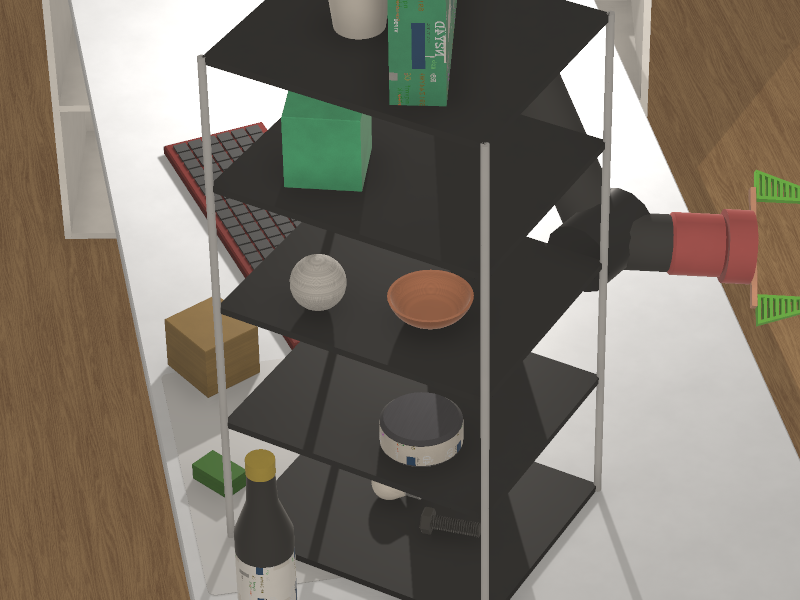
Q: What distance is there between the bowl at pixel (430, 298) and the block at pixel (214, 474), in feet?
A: ~1.2 feet.
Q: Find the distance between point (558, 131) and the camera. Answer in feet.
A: ~10.6 feet.
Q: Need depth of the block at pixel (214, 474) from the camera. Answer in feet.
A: ~11.5 feet.
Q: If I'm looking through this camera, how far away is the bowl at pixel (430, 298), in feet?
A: ~10.7 feet.
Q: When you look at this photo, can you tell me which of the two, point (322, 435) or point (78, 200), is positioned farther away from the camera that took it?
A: Point (78, 200).
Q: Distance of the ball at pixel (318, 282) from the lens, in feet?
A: ~10.5 feet.
